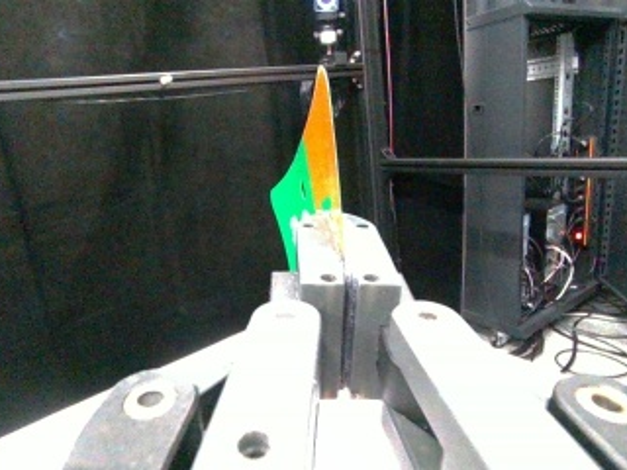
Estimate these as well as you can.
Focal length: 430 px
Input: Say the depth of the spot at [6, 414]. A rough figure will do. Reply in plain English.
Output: From where the picture was taken, the spot at [6, 414] is about 1.0 meters away.
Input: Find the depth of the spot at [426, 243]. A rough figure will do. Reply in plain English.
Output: The distance from the camera to the spot at [426, 243] is 1.5 meters.
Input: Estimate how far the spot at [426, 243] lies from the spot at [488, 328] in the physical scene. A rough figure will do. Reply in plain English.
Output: Between the spot at [488, 328] and the spot at [426, 243], the distance is 0.4 meters.
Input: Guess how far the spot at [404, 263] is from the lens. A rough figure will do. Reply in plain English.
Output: In this image, the depth of the spot at [404, 263] is roughly 1.6 meters.
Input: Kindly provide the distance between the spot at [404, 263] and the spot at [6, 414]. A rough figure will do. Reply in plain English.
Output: A string stretched from the spot at [404, 263] to the spot at [6, 414] would measure 1.3 meters.
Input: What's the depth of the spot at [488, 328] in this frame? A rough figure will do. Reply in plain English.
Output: The image puts the spot at [488, 328] at a depth of 1.6 meters.
